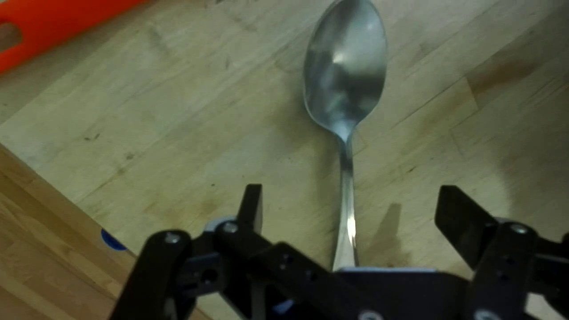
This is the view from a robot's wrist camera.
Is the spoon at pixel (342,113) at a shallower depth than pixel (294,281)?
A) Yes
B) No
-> B)
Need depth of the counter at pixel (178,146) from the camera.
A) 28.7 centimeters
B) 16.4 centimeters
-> B)
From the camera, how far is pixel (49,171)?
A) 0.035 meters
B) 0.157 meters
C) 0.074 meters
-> B)
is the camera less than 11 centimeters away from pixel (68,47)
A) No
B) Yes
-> A)
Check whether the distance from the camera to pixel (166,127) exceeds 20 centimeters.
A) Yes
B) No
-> B)
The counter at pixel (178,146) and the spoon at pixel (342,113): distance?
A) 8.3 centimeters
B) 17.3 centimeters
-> A)
